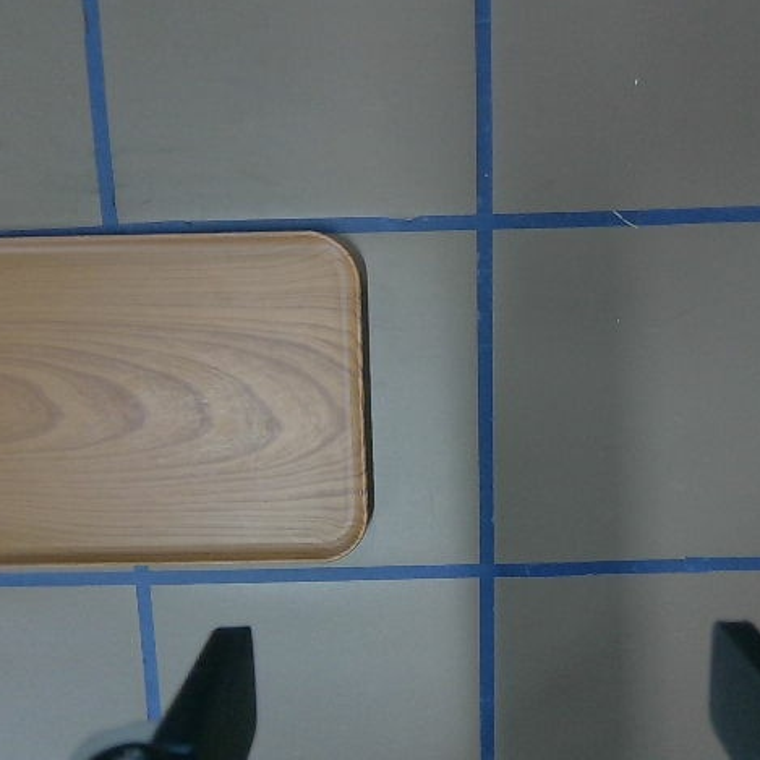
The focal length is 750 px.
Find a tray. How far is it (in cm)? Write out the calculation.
Position in the image: (120, 399)
Edge pixels: (129, 237), (135, 561)
Size in the image = sqrt((135 - 129)^2 + (561 - 237)^2) = 324 px
Real size: about 22.4 cm
Distance = focal length * real size / size in the image = 750 * 22.4 / 324 = 51.9 cm
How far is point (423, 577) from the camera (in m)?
0.527
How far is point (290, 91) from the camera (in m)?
0.472
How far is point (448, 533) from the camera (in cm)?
52.2
